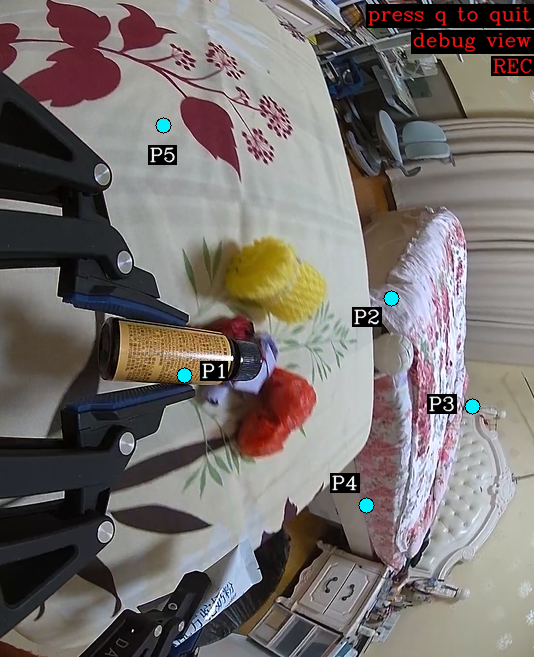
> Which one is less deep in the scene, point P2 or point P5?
Point P5.
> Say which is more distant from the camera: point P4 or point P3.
Point P3.
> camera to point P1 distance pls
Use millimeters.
About 109 millimeters.
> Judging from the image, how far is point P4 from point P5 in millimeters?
About 1365 millimeters.
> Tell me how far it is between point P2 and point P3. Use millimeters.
About 2719 millimeters.
